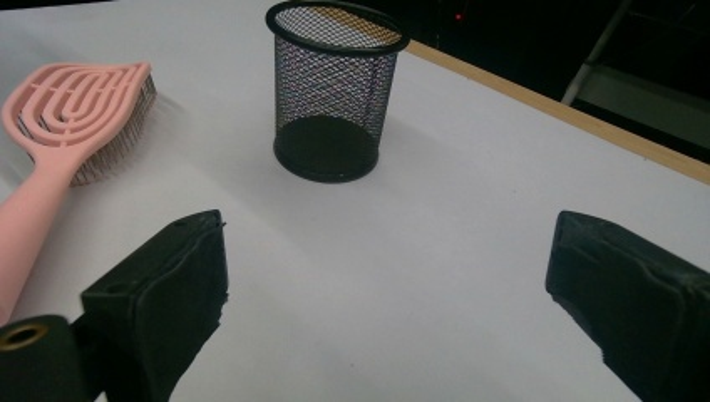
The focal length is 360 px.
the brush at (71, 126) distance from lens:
0.224 m.
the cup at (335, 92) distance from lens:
0.218 m.
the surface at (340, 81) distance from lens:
0.212 m.
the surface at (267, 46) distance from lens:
0.424 m.
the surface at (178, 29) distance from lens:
0.421 m.
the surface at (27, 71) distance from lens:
0.311 m.
